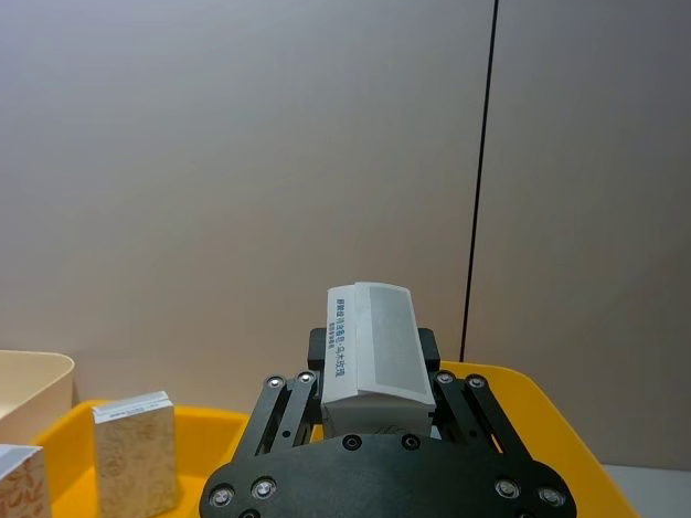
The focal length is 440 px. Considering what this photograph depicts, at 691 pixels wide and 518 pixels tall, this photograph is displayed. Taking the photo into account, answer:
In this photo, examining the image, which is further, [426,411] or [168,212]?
[168,212]

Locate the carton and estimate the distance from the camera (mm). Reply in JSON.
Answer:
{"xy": [372, 347], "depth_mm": 149}

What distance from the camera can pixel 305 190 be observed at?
1.546 feet

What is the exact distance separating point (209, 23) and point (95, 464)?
1.413 feet

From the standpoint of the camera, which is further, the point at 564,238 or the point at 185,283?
the point at 185,283

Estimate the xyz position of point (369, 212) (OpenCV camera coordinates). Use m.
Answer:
(0.026, -0.050, 0.471)

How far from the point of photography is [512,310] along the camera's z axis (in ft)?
1.57

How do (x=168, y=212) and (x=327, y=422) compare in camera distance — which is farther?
(x=168, y=212)

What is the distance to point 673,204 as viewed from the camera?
0.44 meters

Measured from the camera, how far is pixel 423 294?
0.48m

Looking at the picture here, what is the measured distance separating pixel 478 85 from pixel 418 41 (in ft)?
0.25

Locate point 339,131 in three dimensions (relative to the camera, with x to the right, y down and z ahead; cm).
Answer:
(-0.6, -13.5, 45.9)

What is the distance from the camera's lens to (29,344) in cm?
52.5

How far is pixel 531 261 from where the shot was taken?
1.536 feet

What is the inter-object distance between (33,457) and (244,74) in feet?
1.26

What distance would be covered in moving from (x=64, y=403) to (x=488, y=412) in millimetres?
512

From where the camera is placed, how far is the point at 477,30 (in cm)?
43.4

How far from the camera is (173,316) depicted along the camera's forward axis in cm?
50.5
